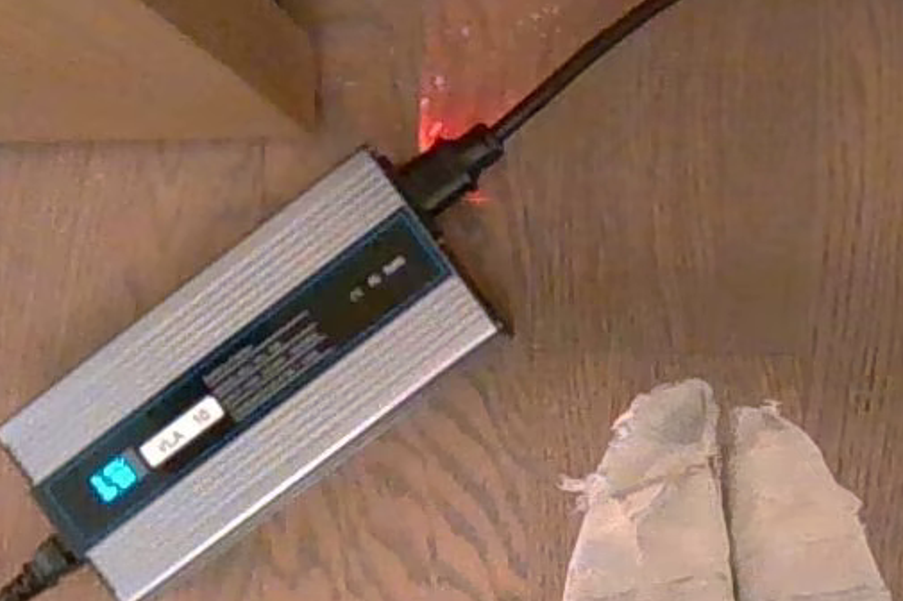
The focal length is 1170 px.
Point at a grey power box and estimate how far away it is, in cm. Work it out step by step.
Position in the image: (295, 342)
Edges: (56, 528), (436, 239)
Apparent span = sqrt((436 - 56)**2 + (528 - 239)**2) = 477 px
True span ~ 21.2 cm
Depth = focal length * true span / apparent span = 1170 * 21.2 / 477 = 52.0 cm
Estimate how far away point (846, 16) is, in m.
0.54
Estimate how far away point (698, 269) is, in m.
0.55
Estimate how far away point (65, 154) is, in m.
0.55
